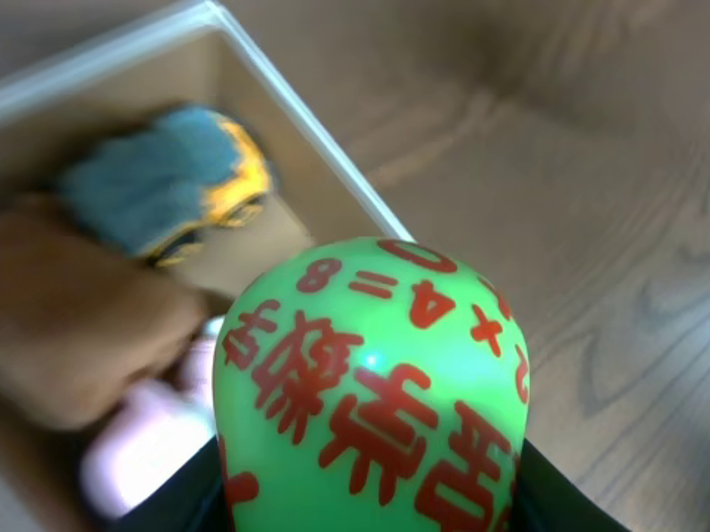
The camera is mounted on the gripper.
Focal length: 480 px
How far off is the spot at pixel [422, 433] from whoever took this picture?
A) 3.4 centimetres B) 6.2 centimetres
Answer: B)
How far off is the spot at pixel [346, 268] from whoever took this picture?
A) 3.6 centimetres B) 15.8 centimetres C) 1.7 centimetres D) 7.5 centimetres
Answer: D)
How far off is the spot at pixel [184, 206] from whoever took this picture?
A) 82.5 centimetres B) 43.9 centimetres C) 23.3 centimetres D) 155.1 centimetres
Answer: C)
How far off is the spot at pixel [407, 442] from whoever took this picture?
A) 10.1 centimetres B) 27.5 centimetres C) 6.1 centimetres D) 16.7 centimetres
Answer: C)
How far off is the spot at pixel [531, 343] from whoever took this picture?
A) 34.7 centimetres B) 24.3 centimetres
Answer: A)
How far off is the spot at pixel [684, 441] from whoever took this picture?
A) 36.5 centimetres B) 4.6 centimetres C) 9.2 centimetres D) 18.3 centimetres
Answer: A)
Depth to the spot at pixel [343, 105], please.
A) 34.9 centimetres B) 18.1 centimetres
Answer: A)
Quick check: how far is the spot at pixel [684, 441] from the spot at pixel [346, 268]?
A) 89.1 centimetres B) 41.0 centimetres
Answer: B)
